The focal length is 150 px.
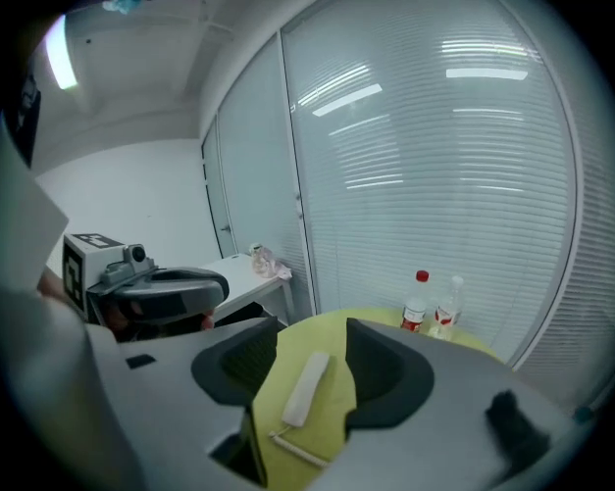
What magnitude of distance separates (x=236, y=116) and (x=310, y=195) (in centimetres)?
107.2

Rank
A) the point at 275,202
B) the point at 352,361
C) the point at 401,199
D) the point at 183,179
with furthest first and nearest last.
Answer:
the point at 183,179, the point at 275,202, the point at 401,199, the point at 352,361

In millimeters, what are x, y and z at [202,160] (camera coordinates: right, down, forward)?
(-1643, -1333, 1837)

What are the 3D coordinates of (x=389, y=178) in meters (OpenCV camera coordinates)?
(0.291, -0.236, 0.455)

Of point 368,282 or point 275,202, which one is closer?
point 368,282

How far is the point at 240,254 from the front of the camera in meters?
1.40

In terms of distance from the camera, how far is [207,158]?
1659 millimetres

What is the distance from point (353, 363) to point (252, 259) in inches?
35.63

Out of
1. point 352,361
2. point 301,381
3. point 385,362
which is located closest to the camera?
point 385,362

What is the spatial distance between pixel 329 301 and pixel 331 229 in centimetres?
43.4

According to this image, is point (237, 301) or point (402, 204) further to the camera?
point (237, 301)

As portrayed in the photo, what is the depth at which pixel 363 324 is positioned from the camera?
0.09m

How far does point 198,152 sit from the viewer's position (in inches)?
69.67

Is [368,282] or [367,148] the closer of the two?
[367,148]

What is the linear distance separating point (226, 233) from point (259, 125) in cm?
135.3

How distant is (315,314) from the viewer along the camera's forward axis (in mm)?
931

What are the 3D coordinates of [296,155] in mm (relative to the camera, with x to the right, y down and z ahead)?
(-56, -464, 688)

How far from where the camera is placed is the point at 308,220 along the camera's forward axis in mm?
766

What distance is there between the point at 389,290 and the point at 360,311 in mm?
159

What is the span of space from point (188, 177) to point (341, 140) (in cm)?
235.5

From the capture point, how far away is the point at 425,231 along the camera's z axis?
423mm

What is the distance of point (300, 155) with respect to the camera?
2.211 feet

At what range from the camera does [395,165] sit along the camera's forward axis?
1.396 ft
